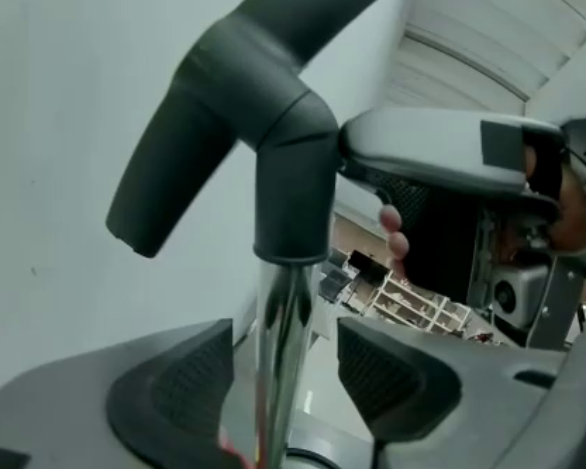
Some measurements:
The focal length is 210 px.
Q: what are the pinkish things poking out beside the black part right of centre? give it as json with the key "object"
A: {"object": "fingertips"}
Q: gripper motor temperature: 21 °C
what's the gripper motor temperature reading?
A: 21 °c
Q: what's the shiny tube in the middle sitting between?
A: it's between the two black ridged pads of the gripper.
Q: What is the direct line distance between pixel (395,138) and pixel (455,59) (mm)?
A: 1951 millimetres.
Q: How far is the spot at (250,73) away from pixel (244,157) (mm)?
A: 370 millimetres.
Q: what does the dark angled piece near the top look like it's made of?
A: it looks like it's made of dark plastic.
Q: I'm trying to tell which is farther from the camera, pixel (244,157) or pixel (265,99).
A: Pixel (244,157).
